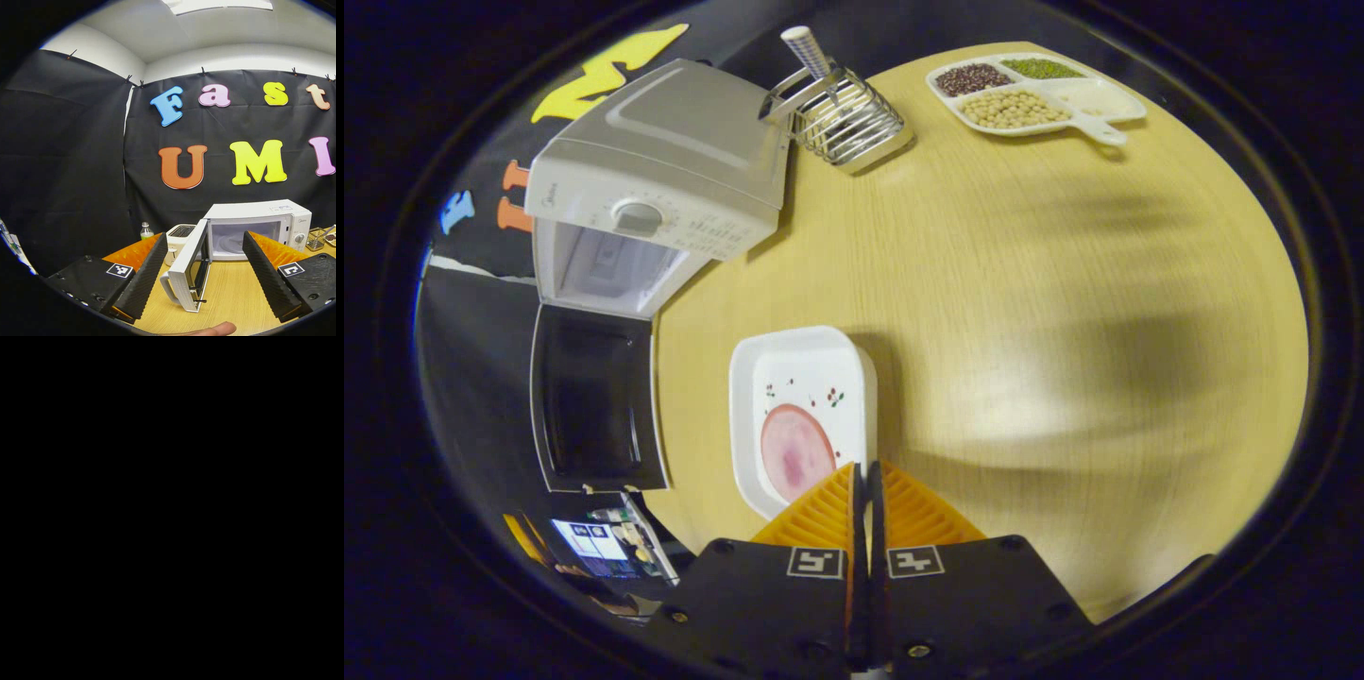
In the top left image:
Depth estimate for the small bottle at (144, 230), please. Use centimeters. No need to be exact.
I'd say 56 cm.
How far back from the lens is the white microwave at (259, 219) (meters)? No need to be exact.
Maybe 0.38 m.
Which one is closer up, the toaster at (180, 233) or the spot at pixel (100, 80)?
The toaster at (180, 233) is nearer.
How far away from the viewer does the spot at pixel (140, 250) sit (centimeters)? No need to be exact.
Close to 11 cm.
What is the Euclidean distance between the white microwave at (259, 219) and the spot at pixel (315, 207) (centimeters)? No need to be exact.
It comes to 57 cm.
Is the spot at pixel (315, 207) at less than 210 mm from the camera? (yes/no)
No.
